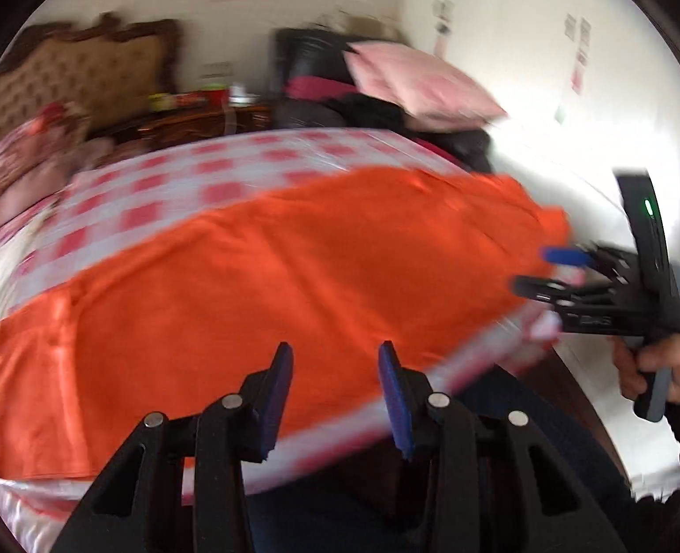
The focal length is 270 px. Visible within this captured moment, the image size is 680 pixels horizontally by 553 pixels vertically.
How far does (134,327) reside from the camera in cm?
18.9

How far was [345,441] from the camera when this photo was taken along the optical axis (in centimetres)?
15.9

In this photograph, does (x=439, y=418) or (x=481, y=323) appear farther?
(x=481, y=323)

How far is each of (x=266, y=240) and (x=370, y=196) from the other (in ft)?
0.51

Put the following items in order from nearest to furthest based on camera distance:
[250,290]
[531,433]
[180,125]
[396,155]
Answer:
[531,433] < [250,290] < [396,155] < [180,125]

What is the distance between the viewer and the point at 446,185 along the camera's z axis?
1.379 ft

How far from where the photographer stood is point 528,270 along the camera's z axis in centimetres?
30.2

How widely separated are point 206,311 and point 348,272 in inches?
5.37

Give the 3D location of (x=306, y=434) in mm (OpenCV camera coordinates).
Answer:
(-22, 104, 159)

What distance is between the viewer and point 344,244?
0.946ft

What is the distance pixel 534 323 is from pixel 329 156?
1.481 ft

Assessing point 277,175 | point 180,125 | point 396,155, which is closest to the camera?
point 277,175

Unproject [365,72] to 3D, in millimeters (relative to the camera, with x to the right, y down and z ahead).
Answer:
(110, -871, 925)

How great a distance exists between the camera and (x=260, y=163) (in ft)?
1.49

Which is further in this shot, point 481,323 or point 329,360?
point 481,323

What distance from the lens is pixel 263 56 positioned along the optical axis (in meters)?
1.11

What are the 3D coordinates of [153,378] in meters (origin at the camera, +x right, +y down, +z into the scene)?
(-0.145, 0.078, 0.166)

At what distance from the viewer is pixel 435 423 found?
0.07 metres

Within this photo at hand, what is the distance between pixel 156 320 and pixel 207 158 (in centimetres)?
39.5

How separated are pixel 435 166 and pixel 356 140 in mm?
198

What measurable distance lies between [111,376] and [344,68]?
53.28 inches

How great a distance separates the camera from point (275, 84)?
1053 millimetres

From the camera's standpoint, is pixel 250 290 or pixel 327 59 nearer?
pixel 250 290
